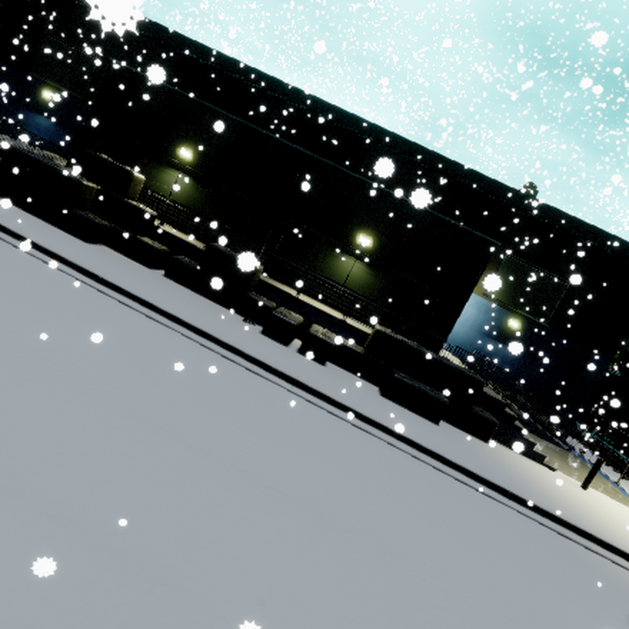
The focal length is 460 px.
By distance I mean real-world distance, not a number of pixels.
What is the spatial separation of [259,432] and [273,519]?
2426mm

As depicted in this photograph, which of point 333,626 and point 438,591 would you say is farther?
point 438,591

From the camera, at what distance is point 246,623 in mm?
2438

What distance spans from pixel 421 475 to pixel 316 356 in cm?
530

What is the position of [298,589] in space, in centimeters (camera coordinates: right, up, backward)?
(-19, -307, -522)

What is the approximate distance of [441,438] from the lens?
1336 cm

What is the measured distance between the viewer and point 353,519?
286 inches

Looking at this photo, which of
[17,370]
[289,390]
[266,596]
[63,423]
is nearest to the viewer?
[266,596]

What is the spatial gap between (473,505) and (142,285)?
34.4 ft

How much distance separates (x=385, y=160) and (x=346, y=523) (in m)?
6.52

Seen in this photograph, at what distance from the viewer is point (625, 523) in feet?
46.9

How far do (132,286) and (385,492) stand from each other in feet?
28.4

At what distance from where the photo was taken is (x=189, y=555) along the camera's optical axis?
4.89 meters

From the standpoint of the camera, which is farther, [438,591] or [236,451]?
[236,451]

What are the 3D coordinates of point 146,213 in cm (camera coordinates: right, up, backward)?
(-557, 335, -1481)

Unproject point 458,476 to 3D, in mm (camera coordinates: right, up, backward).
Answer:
(3499, -3956, -11491)

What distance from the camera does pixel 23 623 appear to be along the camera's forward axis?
11.3 ft

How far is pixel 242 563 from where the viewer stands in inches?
203

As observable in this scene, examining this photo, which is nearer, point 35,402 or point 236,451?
point 35,402

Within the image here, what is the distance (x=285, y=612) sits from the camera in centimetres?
481

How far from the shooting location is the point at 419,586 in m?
6.45

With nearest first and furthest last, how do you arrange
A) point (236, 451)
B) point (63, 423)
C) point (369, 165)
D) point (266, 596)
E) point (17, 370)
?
point (266, 596), point (63, 423), point (17, 370), point (236, 451), point (369, 165)

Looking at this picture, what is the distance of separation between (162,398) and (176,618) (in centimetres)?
426
